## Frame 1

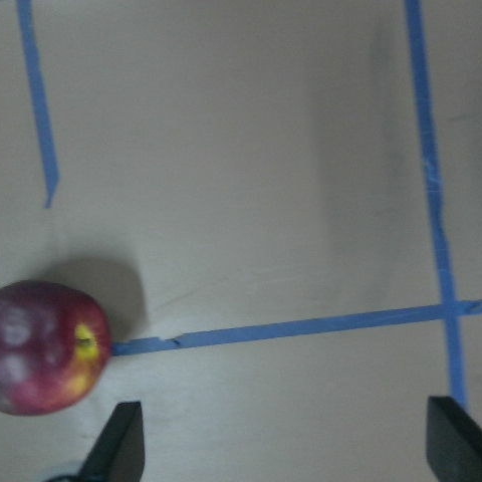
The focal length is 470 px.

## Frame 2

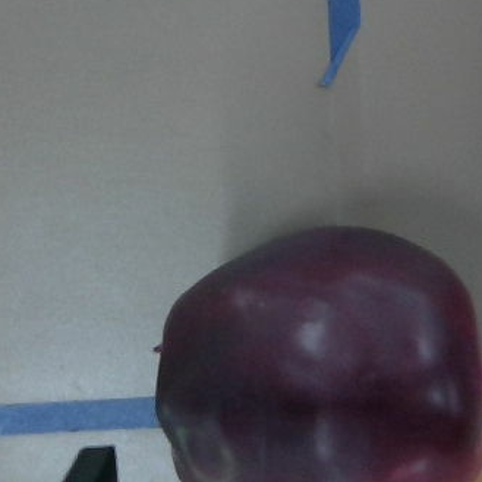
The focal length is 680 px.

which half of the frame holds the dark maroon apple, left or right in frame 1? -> Left
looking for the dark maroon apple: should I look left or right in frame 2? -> Right
